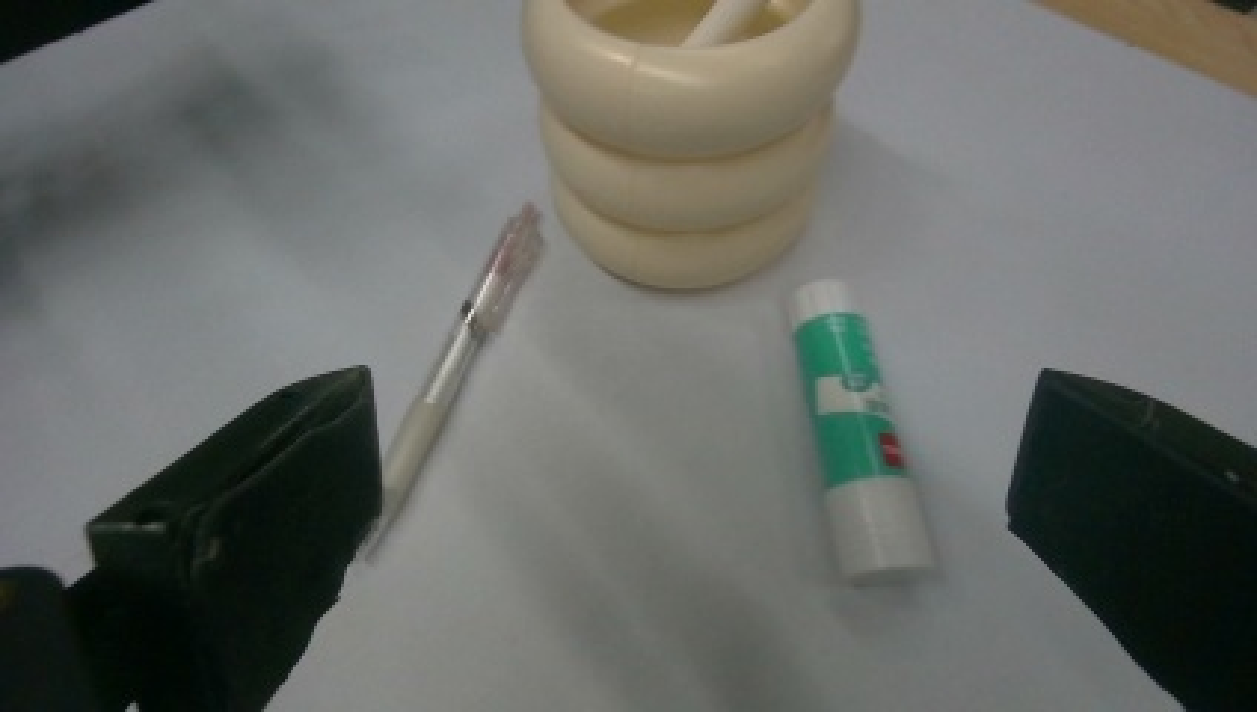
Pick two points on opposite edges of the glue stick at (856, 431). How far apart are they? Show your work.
Actual size ≈ 2.2 cm
Edges: (817, 441), (889, 423)
Size in the image = √((889 - 817)² + (441 - 423)²) = 74 px
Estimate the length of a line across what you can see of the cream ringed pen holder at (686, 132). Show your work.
Actual size ≈ 9.3 cm
Edges: (544, 143), (828, 143)
Size in the image = 828 - 544 = 284 px
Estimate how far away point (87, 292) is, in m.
0.265
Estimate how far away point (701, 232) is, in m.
0.218
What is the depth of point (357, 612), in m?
0.195
